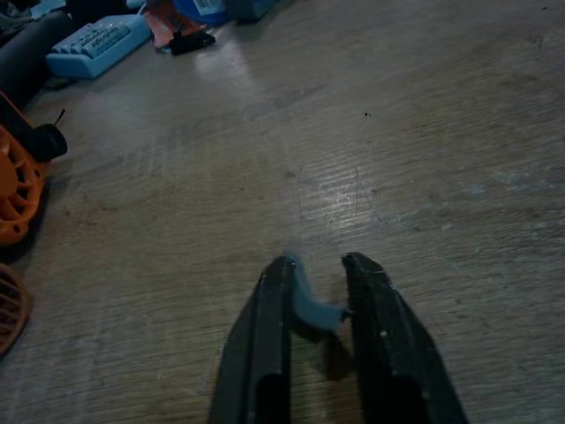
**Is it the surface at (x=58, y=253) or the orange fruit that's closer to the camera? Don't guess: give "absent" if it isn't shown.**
absent

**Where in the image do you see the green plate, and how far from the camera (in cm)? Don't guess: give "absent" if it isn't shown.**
absent

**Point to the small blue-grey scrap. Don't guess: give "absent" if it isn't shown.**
(x=309, y=299)

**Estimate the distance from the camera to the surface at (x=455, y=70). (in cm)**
19.8

